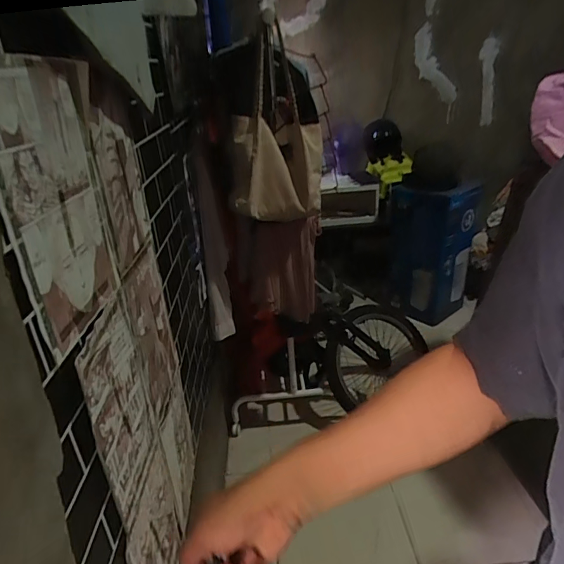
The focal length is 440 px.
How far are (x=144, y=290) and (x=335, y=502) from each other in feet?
1.596

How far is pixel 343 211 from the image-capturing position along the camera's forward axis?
8.307 ft

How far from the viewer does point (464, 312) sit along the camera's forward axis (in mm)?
2375

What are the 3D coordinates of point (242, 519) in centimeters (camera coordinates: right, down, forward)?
(-3.3, 20.1, 37.1)

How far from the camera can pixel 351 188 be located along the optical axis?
263.0 cm

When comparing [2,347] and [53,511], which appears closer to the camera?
[2,347]

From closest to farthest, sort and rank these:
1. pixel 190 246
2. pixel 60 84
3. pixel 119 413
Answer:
pixel 60 84
pixel 119 413
pixel 190 246

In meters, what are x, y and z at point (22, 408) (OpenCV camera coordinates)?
(-0.233, 0.113, 0.394)

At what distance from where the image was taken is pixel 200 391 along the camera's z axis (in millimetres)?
1206

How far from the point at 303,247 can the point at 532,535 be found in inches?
42.29

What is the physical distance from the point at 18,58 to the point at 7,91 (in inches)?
1.49

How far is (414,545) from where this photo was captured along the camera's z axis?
126.5cm

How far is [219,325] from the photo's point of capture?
141.3cm

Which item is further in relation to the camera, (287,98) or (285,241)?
(285,241)

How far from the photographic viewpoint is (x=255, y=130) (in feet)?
4.025

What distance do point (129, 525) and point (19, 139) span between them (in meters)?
0.509

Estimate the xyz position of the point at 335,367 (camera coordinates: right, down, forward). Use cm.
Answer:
(21.8, 35.1, 180.4)

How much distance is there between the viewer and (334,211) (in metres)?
2.488

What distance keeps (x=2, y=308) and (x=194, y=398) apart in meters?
0.810

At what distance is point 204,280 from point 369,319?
29.57 inches

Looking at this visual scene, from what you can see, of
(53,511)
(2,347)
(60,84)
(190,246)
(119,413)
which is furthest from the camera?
(190,246)

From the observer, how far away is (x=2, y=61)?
0.400 meters
